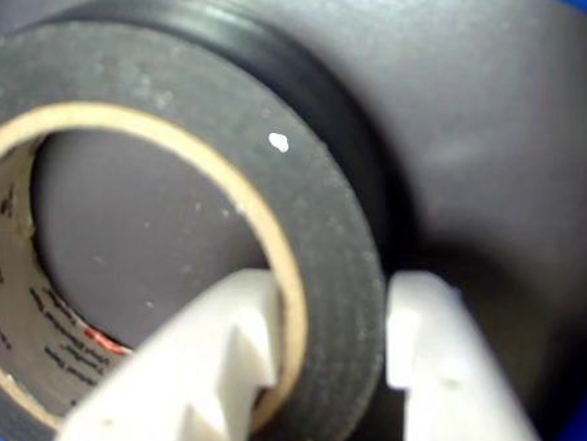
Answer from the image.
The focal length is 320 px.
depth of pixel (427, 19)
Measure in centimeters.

10.0

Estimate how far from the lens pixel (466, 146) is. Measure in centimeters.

10.8

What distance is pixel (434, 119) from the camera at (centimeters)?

10.8

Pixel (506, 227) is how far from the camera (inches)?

4.4

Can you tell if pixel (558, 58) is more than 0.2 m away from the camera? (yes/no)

no

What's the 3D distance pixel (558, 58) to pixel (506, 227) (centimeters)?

5.9

